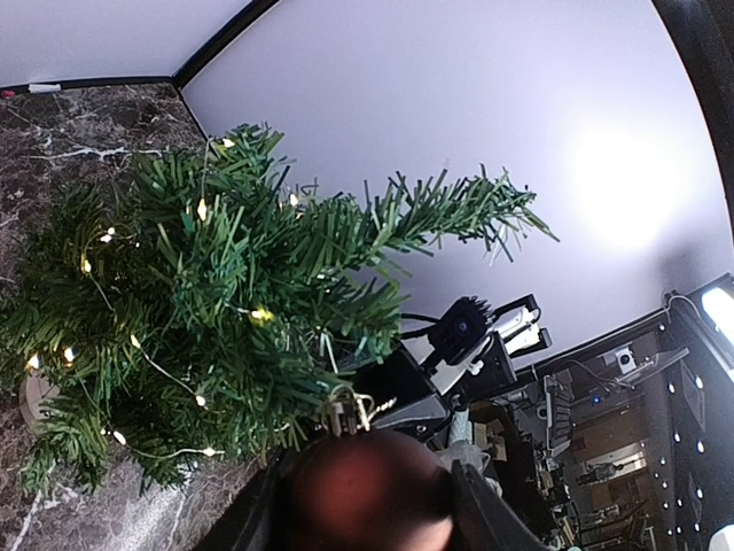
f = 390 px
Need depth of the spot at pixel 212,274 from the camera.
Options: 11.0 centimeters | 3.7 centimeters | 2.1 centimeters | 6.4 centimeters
11.0 centimeters
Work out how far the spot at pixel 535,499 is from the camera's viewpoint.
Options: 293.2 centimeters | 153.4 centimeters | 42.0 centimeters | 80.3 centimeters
293.2 centimeters
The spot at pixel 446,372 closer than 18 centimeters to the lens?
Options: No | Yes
No
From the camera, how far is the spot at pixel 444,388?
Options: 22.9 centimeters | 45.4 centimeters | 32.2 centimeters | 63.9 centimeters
32.2 centimeters
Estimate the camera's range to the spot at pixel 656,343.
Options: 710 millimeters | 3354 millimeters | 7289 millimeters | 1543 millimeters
710 millimeters
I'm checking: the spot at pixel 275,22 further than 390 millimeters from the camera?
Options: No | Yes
Yes
